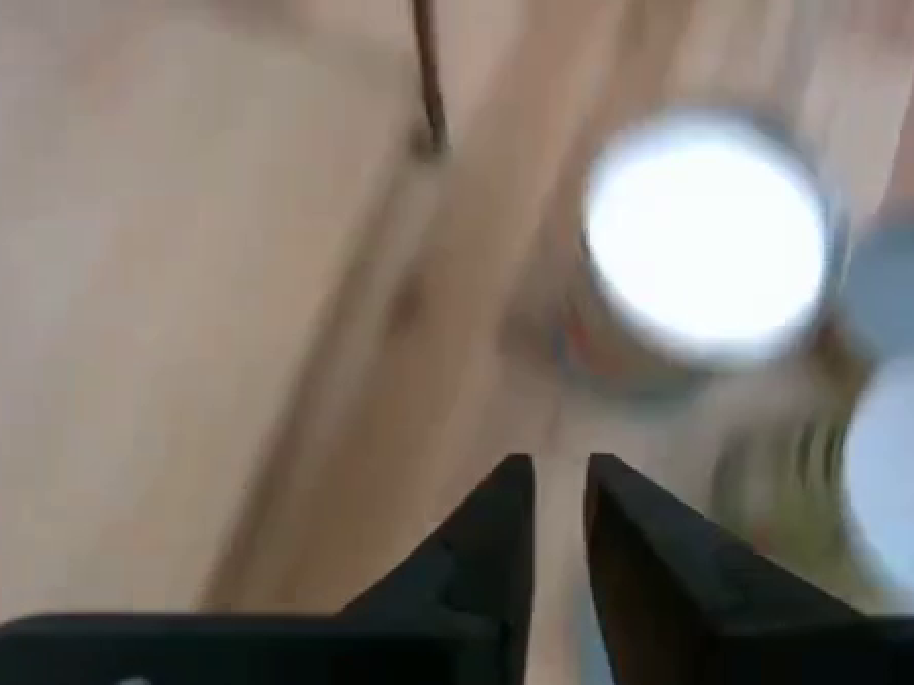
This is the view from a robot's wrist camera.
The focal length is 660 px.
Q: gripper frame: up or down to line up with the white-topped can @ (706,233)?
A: up
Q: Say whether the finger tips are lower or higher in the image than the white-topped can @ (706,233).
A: lower
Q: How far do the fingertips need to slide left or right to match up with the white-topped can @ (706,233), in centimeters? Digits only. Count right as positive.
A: +4.2
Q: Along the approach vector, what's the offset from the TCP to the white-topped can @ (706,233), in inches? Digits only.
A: 3.0
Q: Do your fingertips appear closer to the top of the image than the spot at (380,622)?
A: yes
